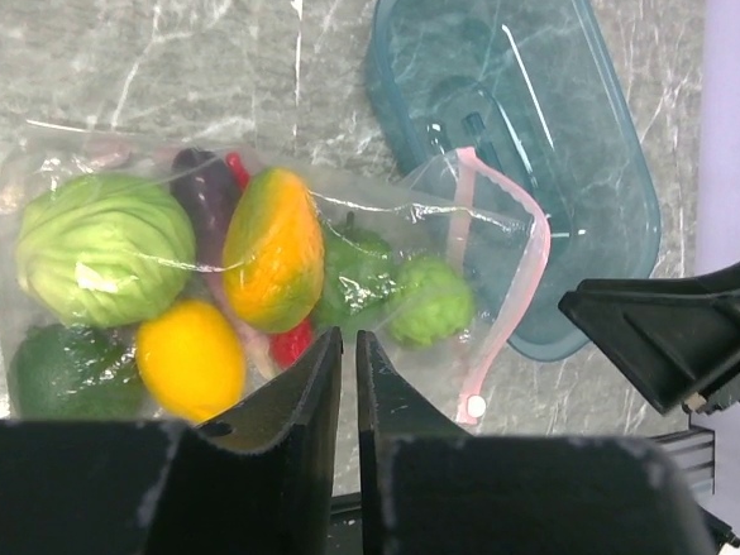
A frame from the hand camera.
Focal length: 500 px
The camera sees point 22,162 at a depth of 12.5 in.
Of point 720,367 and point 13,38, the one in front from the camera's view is point 720,367.
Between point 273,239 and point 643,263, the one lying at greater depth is point 643,263.
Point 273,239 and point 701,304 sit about 9.3 in from each other.
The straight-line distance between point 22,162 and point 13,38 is 3.1 in.
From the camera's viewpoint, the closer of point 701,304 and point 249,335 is point 701,304.
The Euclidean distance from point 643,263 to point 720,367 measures 17.1 in.
